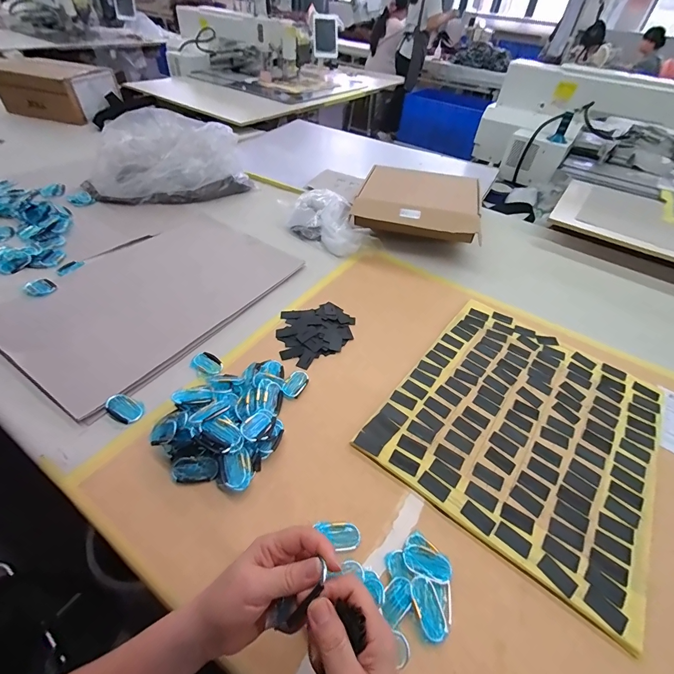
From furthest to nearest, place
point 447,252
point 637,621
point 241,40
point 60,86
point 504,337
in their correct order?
point 241,40, point 60,86, point 447,252, point 504,337, point 637,621

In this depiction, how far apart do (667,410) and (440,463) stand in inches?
17.79

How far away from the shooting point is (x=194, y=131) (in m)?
0.992

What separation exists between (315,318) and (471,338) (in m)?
0.323

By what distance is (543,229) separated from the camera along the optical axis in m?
1.051

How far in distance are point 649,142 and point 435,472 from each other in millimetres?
1510

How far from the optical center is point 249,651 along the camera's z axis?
1.165 feet

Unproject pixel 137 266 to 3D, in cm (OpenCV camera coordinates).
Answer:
(-47.8, -16.9, 83.0)

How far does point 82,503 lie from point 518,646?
54.5cm

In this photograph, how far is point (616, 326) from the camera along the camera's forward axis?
2.958ft

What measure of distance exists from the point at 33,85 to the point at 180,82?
0.800 meters

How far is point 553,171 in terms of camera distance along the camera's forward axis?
1234 mm

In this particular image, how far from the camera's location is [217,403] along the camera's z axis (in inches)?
19.50

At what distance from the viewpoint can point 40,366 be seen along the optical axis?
2.115 ft

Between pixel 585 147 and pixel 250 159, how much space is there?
4.725ft

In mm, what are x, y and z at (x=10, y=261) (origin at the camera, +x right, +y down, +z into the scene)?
(-692, -161, 734)

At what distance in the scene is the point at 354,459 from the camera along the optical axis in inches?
20.27

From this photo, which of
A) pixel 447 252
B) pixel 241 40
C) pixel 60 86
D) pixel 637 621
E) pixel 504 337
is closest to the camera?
pixel 637 621

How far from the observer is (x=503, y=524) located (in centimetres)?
46.0

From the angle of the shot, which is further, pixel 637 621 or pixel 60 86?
pixel 60 86

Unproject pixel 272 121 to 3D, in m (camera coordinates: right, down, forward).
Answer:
(-0.272, -0.903, 1.451)

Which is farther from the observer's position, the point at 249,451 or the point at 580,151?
the point at 580,151

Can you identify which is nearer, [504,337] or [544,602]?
[544,602]
